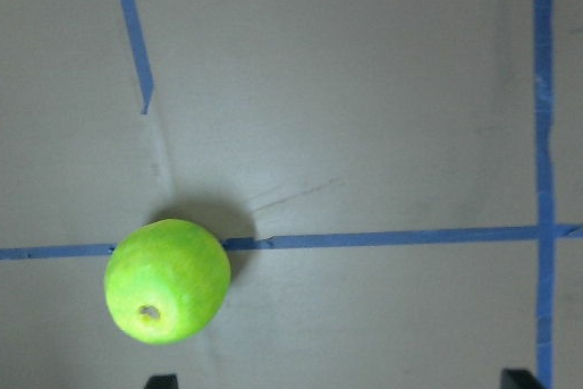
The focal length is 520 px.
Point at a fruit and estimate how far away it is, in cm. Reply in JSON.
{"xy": [167, 272], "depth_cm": 32.8}
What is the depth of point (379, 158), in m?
0.328
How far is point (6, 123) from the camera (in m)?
0.377
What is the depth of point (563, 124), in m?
0.298
